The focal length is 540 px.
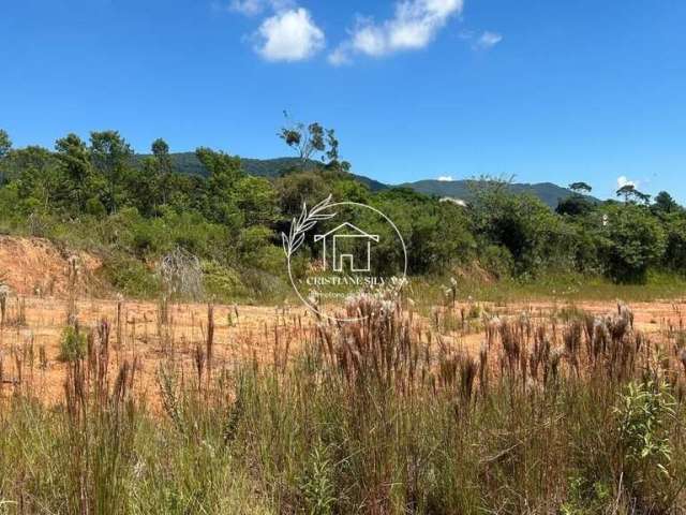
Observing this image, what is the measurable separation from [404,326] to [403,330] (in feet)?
0.11

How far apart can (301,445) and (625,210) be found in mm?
30341

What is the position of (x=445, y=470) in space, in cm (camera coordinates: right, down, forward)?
(44, 92, 235)

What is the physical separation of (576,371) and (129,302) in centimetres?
900

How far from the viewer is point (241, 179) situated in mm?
26031

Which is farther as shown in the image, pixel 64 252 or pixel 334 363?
pixel 64 252

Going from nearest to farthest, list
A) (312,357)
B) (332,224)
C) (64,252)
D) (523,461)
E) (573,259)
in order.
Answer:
(523,461)
(312,357)
(64,252)
(332,224)
(573,259)

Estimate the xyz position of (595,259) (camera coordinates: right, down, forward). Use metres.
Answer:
(12.64, 0.08, 27.14)

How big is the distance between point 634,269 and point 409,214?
13.3m

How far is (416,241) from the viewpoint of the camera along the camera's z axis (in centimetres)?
2044

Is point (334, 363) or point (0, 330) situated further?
point (0, 330)

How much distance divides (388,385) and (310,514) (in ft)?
1.98

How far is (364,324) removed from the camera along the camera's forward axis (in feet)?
7.07

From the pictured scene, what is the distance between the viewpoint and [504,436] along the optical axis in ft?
8.23

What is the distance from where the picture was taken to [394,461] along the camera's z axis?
2215 millimetres

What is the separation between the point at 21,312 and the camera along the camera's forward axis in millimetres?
6258

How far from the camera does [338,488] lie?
7.63 ft

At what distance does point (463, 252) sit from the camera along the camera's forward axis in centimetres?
2288

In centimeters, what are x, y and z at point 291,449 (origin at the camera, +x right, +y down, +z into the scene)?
(-24, 88, 251)

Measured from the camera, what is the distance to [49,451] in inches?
89.4

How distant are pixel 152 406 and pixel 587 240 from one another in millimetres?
27115

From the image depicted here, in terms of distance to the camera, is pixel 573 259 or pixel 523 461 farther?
pixel 573 259

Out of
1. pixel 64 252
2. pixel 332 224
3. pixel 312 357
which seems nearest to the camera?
pixel 312 357
